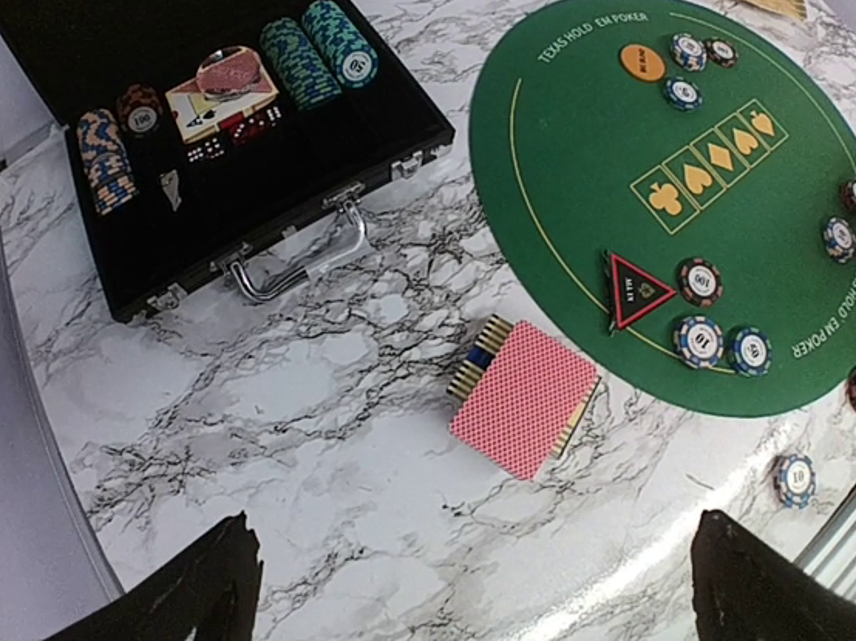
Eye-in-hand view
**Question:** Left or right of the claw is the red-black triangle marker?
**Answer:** Right

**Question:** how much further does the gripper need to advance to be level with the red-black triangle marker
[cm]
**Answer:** ~28.7 cm

